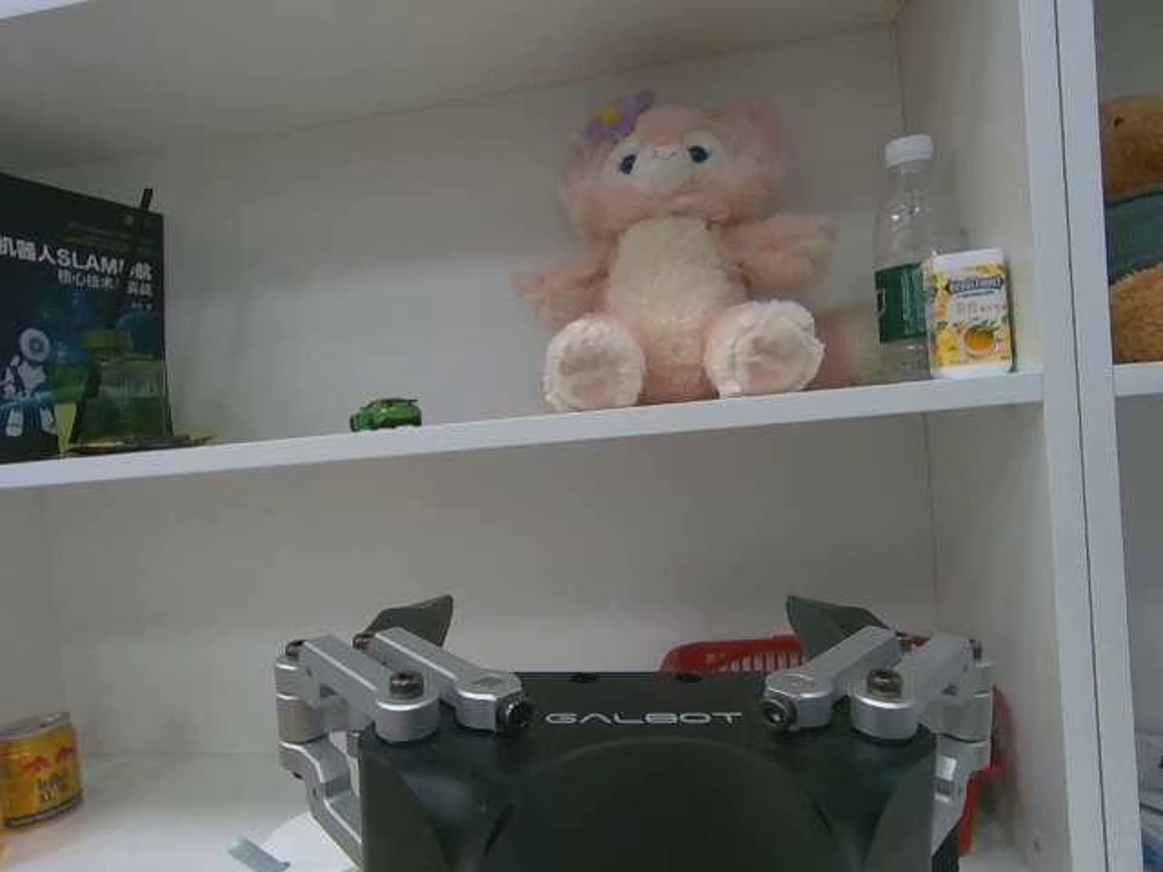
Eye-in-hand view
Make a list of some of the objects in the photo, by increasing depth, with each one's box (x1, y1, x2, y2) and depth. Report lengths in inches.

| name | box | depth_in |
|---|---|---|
| clear plastic bottle | [874, 134, 959, 382] | 20.1 |
| white round object | [885, 134, 934, 169] | 20.1 |
| green toy car | [349, 398, 422, 432] | 21.0 |
| pink plush toy | [516, 93, 832, 411] | 21.2 |
| white round object | [18, 329, 51, 363] | 25.4 |
| red plastic basket | [661, 636, 1001, 856] | 26.3 |
| gold drink can | [0, 712, 82, 828] | 26.5 |
| dark blue book | [0, 173, 165, 461] | 26.6 |

